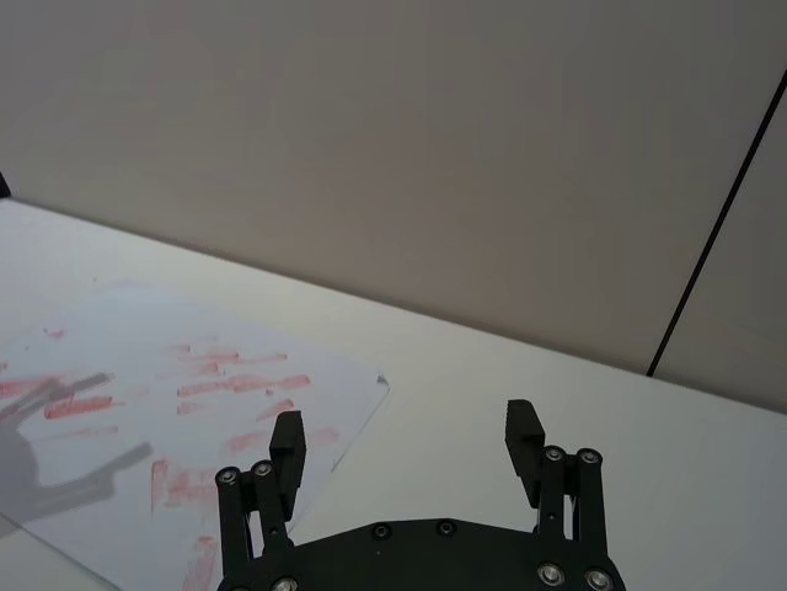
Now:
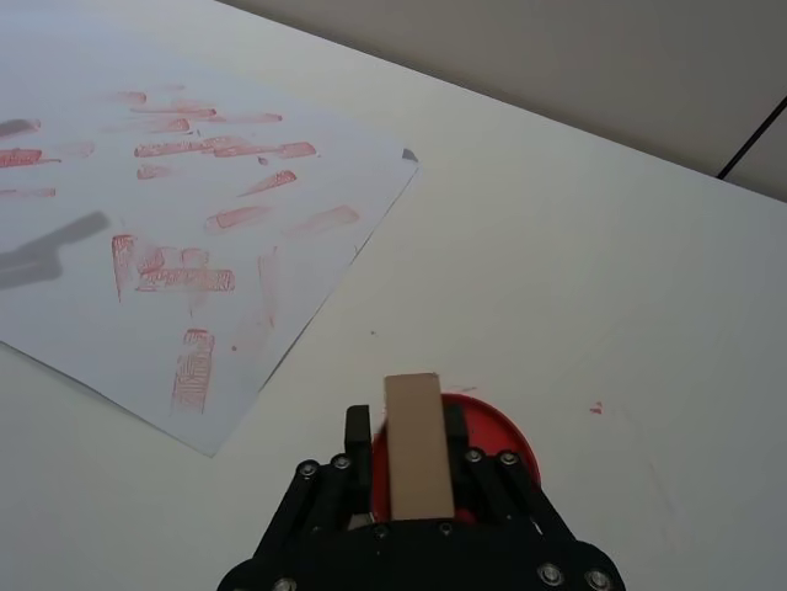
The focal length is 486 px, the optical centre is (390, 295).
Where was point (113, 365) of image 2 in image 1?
[141, 569]
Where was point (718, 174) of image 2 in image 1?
[647, 372]
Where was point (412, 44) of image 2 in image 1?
[389, 288]
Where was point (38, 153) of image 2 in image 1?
[110, 399]
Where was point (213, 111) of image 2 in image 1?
[236, 355]
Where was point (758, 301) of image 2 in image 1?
[681, 488]
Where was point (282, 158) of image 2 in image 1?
[284, 389]
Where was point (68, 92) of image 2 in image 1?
[136, 349]
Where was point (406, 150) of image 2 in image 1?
[380, 377]
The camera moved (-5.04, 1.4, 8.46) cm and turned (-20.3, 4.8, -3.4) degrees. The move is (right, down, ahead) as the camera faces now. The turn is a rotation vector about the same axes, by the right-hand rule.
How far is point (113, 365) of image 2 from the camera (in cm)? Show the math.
Match in image 1: (141, 569)
Lens distortion: small
With the camera's turn undone = (141, 569) rotated by (20.3, -4.8, 3.4) degrees = (110, 366)
Disparity in x = 110 - 113 = -3 px, too small to triangulate
Depth by eye: about 19.3 cm
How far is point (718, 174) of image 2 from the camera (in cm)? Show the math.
Match in image 1: (647, 372)
Lens distortion: small
With the camera's turn undone = (647, 372) rotated by (20.3, -4.8, 3.4) degrees = (597, 212)
Disparity in x = 597 - 718 = -121 px
Pixels from centre = 597 - 390 = 207 px
Depth = (focal length * move right - pixels from centre * move ahead) / disparity = (486 * (-5.04) - 207 * 8.46) / (-121) = (-2449.44 - 1751.22) / (-121) = -4200.66 / (-121) = 34.7 cm
